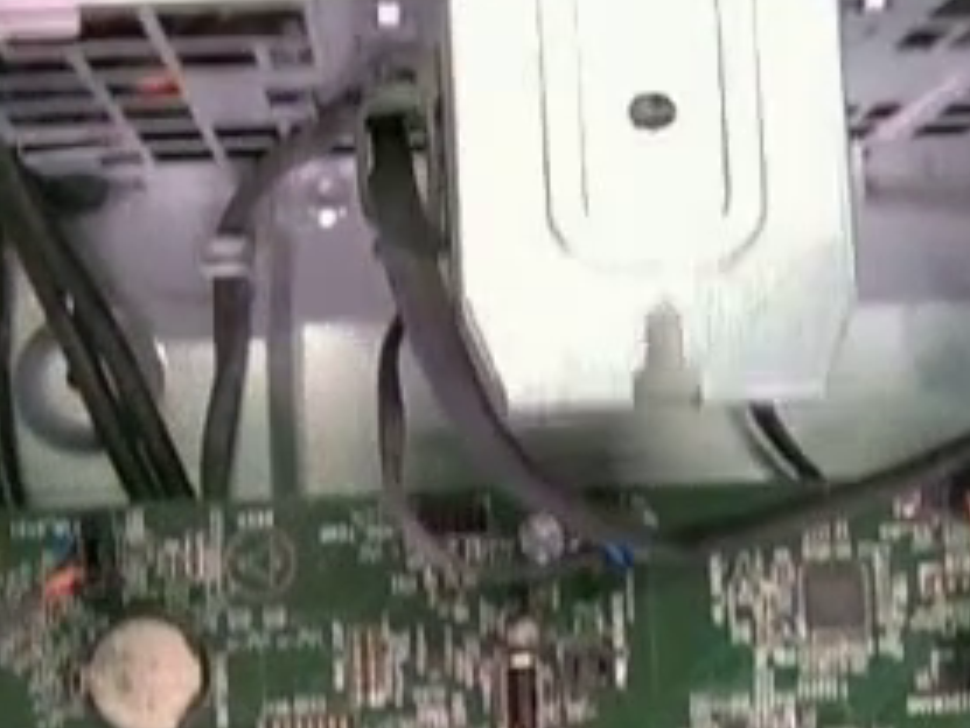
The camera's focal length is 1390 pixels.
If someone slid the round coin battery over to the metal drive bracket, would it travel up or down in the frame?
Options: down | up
up
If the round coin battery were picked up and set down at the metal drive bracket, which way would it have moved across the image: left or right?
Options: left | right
right
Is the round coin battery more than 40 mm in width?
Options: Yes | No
No
